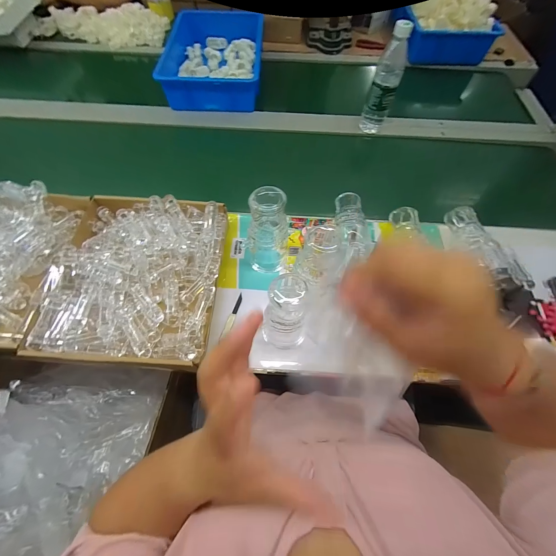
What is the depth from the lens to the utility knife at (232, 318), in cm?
48.9
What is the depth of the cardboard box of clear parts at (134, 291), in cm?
48.4
